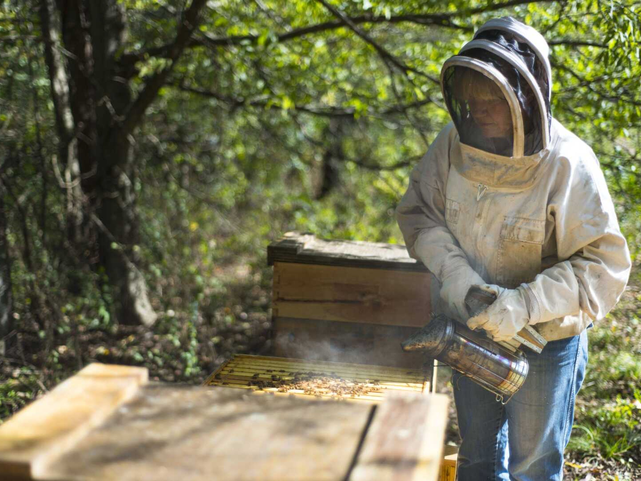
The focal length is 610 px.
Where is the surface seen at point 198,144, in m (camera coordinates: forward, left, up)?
(7.50, 1.52, 1.19)

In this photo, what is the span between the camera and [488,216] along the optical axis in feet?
8.07

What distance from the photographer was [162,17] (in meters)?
5.59

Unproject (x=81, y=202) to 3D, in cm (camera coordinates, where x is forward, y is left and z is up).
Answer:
(475, 189, 30)

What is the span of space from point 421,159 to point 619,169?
74.8 inches

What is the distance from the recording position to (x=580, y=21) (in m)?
4.00

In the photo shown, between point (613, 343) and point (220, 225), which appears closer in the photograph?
point (613, 343)

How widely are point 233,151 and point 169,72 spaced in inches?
139

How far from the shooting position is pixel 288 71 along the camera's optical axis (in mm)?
5441

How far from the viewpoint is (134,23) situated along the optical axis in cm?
562

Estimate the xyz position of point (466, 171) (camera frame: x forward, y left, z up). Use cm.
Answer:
(247, -59, 28)

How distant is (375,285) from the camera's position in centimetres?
307

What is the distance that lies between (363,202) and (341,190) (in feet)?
4.06

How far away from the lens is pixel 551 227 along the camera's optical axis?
93.4 inches

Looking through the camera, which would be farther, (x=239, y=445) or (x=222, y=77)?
(x=222, y=77)

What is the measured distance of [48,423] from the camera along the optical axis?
55.7 inches

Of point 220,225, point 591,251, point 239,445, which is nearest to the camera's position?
point 239,445

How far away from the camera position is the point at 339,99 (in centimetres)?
797

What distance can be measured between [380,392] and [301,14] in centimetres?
408

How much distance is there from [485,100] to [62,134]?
362 cm

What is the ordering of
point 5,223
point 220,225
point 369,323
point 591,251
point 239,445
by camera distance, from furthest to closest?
1. point 220,225
2. point 5,223
3. point 369,323
4. point 591,251
5. point 239,445

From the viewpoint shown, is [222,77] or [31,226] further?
[222,77]

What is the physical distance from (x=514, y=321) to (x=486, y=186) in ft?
1.83
